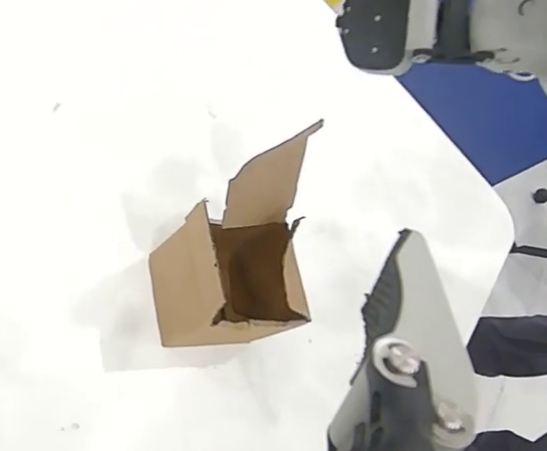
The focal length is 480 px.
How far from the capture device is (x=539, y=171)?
2.271 m

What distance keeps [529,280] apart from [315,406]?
1.770m

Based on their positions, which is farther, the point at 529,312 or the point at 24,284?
the point at 529,312

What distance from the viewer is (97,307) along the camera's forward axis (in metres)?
0.350

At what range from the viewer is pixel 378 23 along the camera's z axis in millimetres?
291

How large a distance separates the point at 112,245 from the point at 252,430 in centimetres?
18.5

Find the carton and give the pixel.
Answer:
[231,282]

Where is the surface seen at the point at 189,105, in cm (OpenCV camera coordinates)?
(-8.3, -12.0, 47.8)

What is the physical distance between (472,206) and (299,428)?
0.396 m

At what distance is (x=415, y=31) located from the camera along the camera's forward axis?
0.945ft

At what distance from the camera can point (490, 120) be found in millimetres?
1420

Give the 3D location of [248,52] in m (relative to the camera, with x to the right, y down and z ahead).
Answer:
(-0.028, -0.198, 0.556)

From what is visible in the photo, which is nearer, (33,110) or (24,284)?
(24,284)

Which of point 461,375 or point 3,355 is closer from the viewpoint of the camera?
point 461,375

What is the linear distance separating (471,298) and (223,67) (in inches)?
14.99

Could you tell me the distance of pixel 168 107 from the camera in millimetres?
462

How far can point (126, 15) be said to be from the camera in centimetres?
47.8

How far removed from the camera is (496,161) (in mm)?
1464
